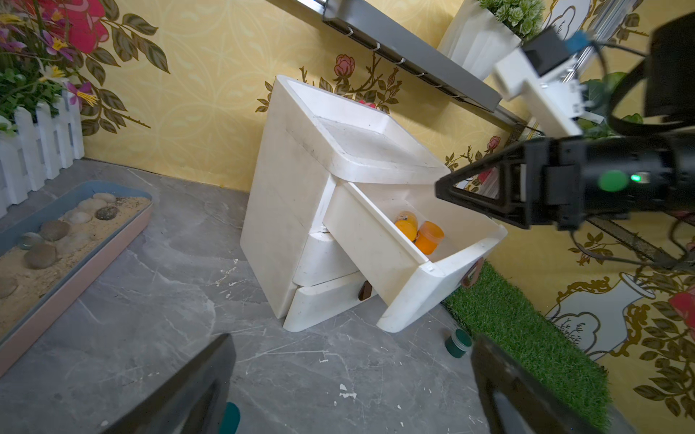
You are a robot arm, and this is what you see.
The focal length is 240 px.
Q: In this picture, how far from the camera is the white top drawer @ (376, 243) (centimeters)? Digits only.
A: 24.1
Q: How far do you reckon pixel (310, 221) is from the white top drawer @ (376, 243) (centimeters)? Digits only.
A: 9.0
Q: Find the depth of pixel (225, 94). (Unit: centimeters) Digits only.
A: 50.2
